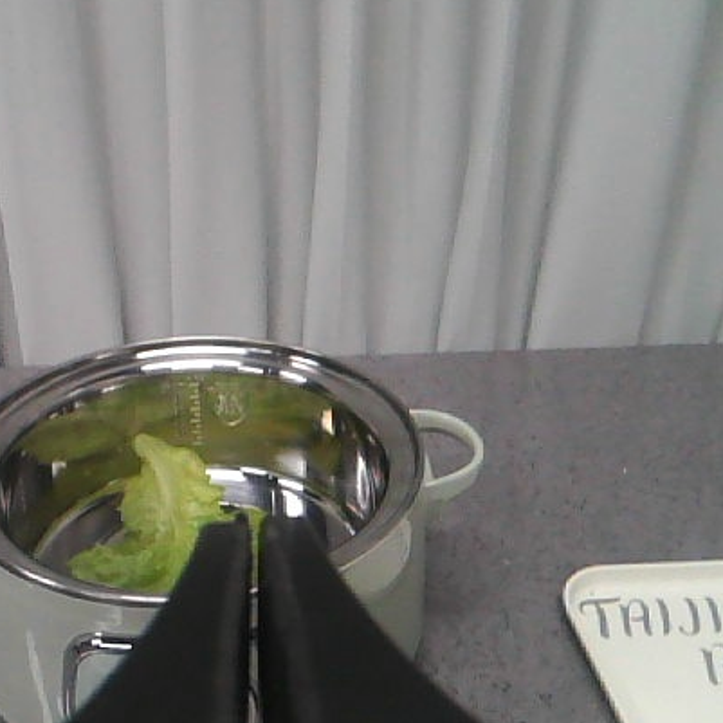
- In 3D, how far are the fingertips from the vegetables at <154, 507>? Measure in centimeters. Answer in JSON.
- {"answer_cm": 39.1}
